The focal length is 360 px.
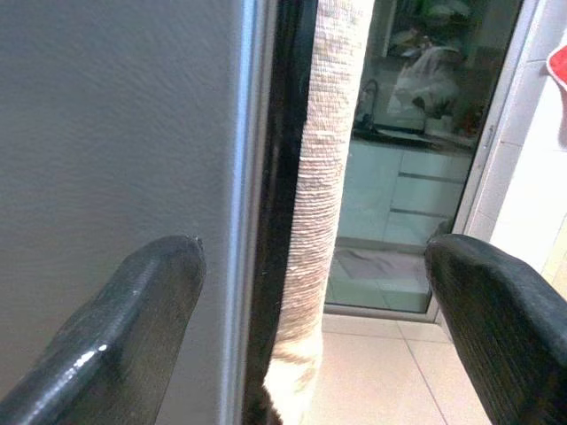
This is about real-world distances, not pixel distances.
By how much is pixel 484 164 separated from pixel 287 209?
119.3cm

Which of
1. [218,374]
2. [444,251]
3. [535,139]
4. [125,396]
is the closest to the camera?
[125,396]

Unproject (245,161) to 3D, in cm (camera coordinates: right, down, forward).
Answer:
(-1.5, -1.8, 12.8)

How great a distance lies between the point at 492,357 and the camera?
0.07m

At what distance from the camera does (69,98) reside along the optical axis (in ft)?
0.40

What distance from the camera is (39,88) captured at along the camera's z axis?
0.12m

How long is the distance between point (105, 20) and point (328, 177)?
9.2 centimetres

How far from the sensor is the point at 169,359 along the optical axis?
0.253ft

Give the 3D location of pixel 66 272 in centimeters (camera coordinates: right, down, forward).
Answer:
(-9.0, 2.4, 14.7)

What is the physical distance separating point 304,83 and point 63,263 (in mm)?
118

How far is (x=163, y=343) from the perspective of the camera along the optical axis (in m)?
0.07

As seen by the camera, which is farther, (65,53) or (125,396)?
(65,53)

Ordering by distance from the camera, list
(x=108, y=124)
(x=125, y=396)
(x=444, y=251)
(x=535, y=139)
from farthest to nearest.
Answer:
(x=535, y=139) > (x=108, y=124) > (x=444, y=251) > (x=125, y=396)

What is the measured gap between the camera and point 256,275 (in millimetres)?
143

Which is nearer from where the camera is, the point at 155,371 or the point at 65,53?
the point at 155,371

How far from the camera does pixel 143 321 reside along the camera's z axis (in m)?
0.06

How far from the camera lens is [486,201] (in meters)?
1.13

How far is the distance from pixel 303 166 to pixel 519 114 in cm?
114.4

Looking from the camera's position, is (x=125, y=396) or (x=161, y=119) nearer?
(x=125, y=396)

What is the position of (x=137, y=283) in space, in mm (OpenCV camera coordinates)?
(-28, 13, 68)

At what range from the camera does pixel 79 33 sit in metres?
0.12

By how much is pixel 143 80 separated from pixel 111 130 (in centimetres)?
2.2
